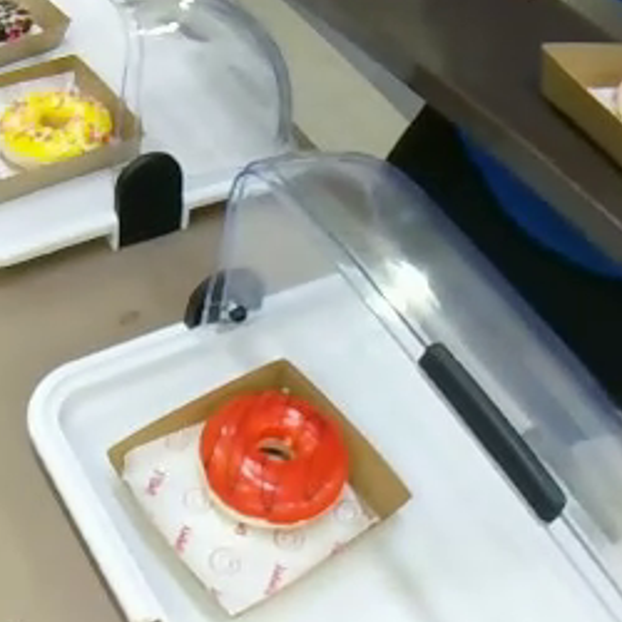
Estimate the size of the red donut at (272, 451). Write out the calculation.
Real size: about 8.8 cm
Edges: (202, 459), (347, 459)
Apparent size = 347 - 202 = 145 px
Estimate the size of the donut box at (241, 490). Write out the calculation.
Real size: about 13.6 cm
Edges: (164, 542), (346, 420)
Apparent size = sqrt((346 - 164)^2 + (542 - 420)^2) = 219 px
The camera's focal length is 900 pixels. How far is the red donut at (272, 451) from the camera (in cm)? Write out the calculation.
Depth = focal length * real size / apparent size = 900 * 8.8 / 145 = 54.6 cm
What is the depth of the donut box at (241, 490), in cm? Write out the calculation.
Depth = focal length * real size / apparent size = 900 * 13.6 / 219 = 55.9 cm
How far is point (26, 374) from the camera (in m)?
0.59
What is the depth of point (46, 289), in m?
0.64
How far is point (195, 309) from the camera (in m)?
0.59
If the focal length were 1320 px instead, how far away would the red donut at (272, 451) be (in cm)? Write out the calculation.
Depth = focal length * real size / apparent size = 1320 * 8.8 / 145 = 80.1 cm
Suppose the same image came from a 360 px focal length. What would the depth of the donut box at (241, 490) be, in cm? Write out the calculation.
Depth = focal length * real size / apparent size = 360 * 13.6 / 219 = 22.4 cm
